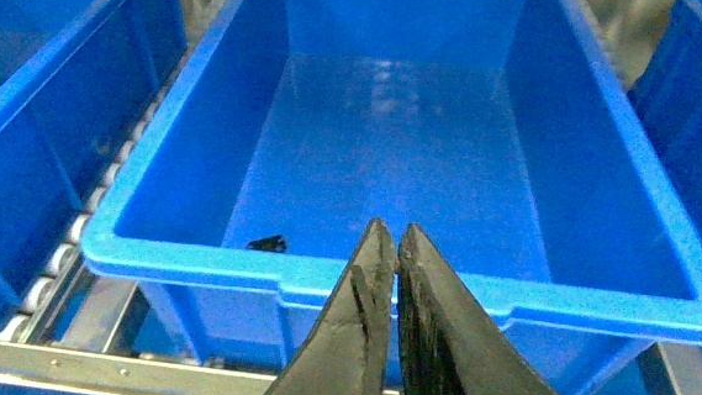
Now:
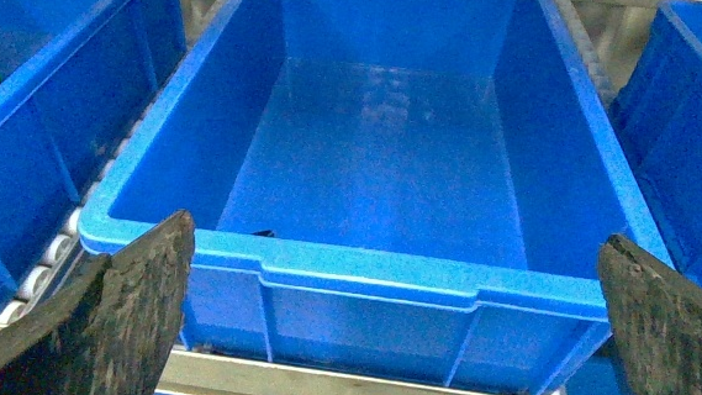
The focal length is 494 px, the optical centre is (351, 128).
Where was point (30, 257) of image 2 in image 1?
[32, 269]
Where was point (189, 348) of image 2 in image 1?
[201, 363]
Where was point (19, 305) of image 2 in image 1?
[22, 320]
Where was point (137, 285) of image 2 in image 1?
on the gripper
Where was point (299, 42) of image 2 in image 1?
[302, 36]
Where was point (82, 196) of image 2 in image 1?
[84, 203]
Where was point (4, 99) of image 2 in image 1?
[1, 106]
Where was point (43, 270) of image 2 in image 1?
[47, 282]
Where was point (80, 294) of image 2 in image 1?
on the gripper
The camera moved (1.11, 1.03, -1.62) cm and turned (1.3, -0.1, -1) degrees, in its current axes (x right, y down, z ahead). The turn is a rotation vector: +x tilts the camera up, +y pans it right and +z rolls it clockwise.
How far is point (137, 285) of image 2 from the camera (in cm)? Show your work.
Same point in image 1: it moves with the camera, so can't triangulate
Depth ≈ 8.1 cm
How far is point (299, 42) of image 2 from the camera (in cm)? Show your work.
Same point in image 1: (302, 36)
Lens distortion: small
Corrected for the turn = (302, 36) rotated by (-1.3, 0.1, 1) degrees = (305, 47)
Shift in x = 305 - 299 = 6 px, too small to triangulate
Depth ≈ 75.4 cm
